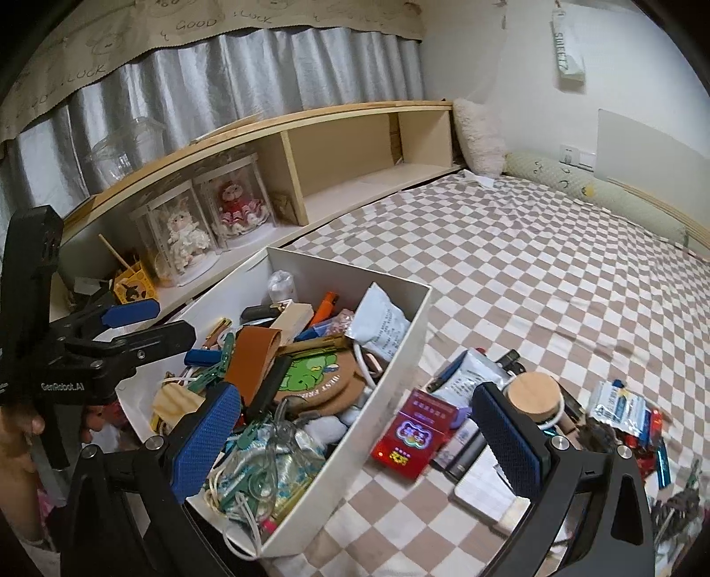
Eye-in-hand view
<question>What depth would a depth sensor at the camera report for the wooden lid @ [533, 393]? Round it.</question>
<answer>~26 centimeters.</answer>
<question>For this image, determine the depth of the white packet @ [384, 326]. Round it.</question>
<answer>~29 centimeters.</answer>
<question>What depth would a depth sensor at the camera report for the red packet @ [413, 433]? Round it.</question>
<answer>~26 centimeters.</answer>
<question>Say the depth of the long wooden shelf @ [337, 178]. Round it.</question>
<answer>~95 centimeters.</answer>
<question>Is the green frog @ [320, 377] nearer than 50 centimeters to the camera or not?</question>
<answer>Yes.</answer>
<question>Please report the distance between the lens and the brown-and-white checked cover @ [555, 275]. Round it.</question>
<answer>~47 centimeters.</answer>
